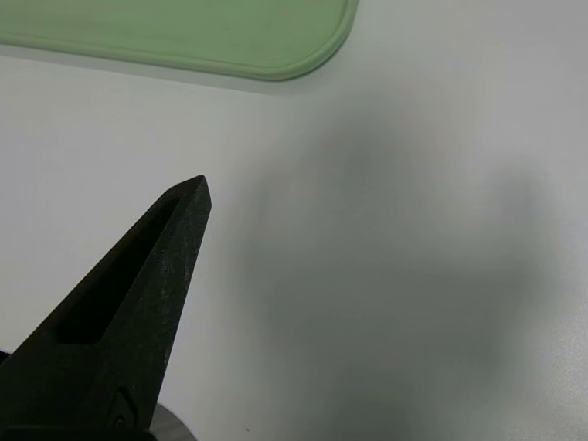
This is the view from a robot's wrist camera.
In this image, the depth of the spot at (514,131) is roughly 8 in.
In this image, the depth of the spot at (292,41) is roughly 9 in.
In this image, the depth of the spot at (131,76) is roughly 10 in.
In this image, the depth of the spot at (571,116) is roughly 7 in.
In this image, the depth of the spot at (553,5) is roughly 8 in.
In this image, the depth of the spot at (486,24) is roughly 8 in.
